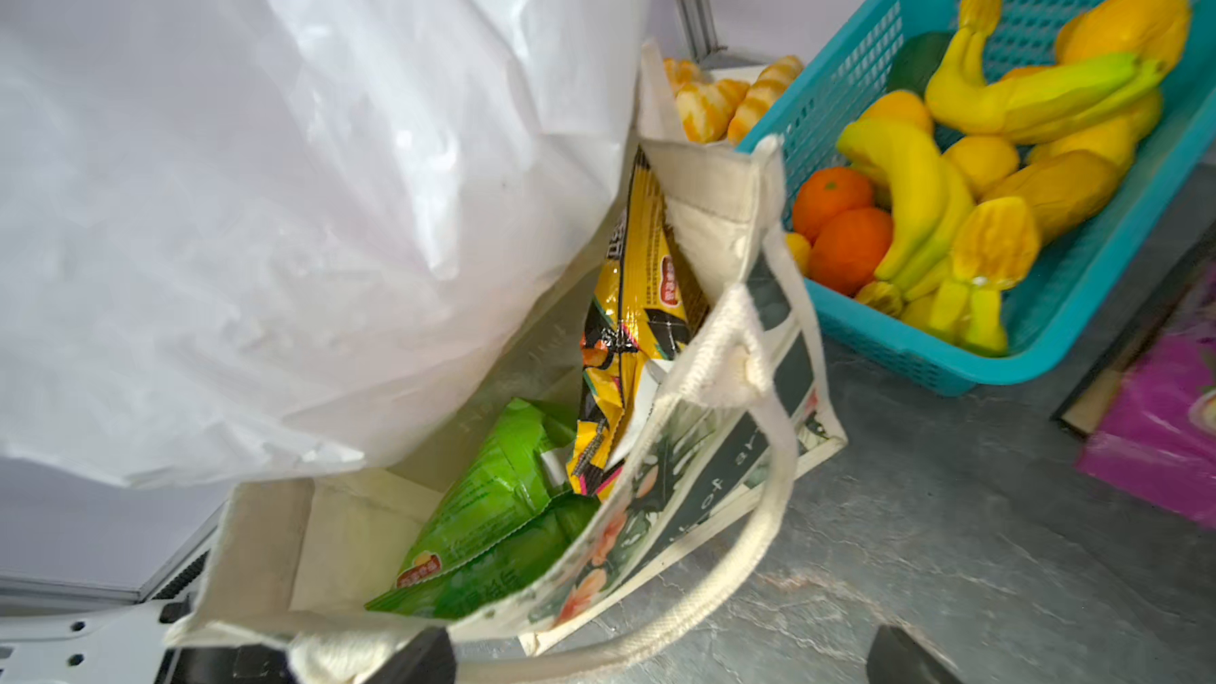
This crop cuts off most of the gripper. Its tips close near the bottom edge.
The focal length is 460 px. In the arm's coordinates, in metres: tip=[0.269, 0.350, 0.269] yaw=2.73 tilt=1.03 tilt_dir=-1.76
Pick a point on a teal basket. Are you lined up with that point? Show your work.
Teal basket: at (1084, 273)
Going straight down, the gripper lands at: (787, 669)
Error right in the image: about 0.192 m
Error up in the image: about 0.171 m
Image right, in the arm's axes = (cos(yaw), sin(yaw)) = (cos(2.73), sin(2.73)) = (-0.916, 0.400)
Image up, in the arm's axes = (-sin(yaw), cos(yaw)) = (-0.400, -0.916)
Move = error right * image right + error up * image up = 0.192 * (-0.916, 0.400) + 0.171 * (-0.400, -0.916) = (-0.244, -0.080) m
New position = tip + move = (0.269, 0.350) + (-0.244, -0.080) = (0.025, 0.270) m
Length of the move = sqrt((-0.244)^2 + (-0.080)^2) = 0.257 m
Lined up (within 0.02 m)? 0.257 >= 0.02, so no
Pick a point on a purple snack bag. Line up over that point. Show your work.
Purple snack bag: at (1197, 443)
Going straight down, the gripper lands at: (787, 669)
Error right in the image: about 0.215 m
Error up in the image: about 0.086 m
Image right, in the arm's axes = (cos(yaw), sin(yaw)) = (cos(2.73), sin(2.73)) = (-0.916, 0.400)
Image up, in the arm's axes = (-sin(yaw), cos(yaw)) = (-0.400, -0.916)
Move = error right * image right + error up * image up = 0.215 * (-0.916, 0.400) + 0.086 * (-0.400, -0.916) = (-0.231, 0.007) m
New position = tip + move = (0.269, 0.350) + (-0.231, 0.007) = (0.038, 0.357) m
Length of the move = sqrt((-0.231)^2 + 0.007^2) = 0.231 m
Lined up before moving (within 0.02 m)? 0.231 >= 0.02, so no
